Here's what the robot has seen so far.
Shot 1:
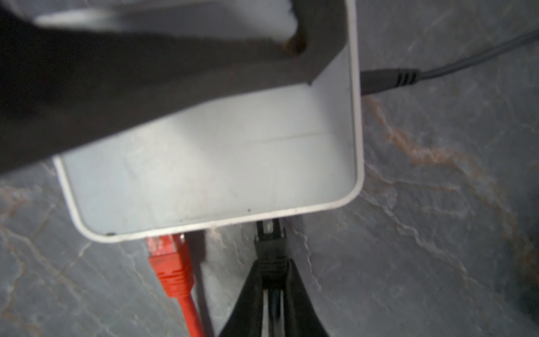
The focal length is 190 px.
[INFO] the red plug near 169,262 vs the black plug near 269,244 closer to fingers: The black plug
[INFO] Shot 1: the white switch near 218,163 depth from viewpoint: 6.8 centimetres
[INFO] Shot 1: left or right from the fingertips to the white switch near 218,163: Left
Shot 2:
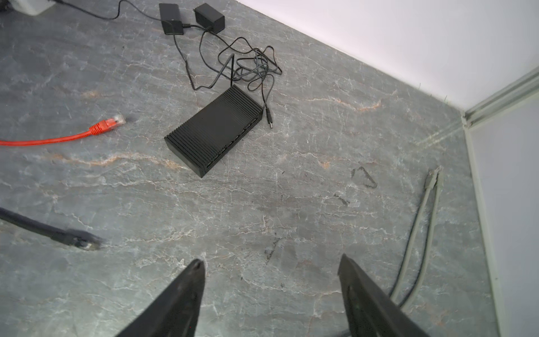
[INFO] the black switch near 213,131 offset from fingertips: Left by 8.3 centimetres, up by 0.0 centimetres, forward by 20.4 centimetres
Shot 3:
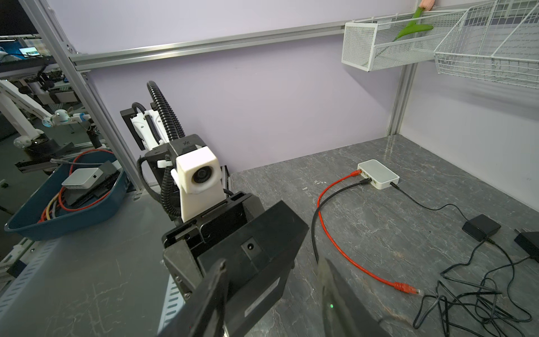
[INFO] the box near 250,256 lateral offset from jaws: Left by 1.2 centimetres
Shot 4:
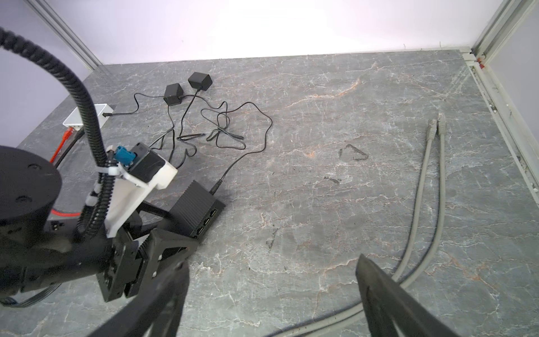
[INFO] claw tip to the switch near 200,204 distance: 24.0 centimetres
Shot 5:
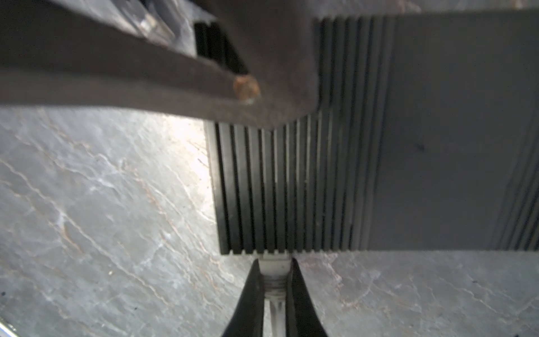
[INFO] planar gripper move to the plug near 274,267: Right by 0.2 centimetres, up by 1.3 centimetres
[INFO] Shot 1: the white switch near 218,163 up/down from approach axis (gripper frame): Up by 5.7 centimetres
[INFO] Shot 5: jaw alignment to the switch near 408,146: Right by 3.9 centimetres, up by 6.7 centimetres
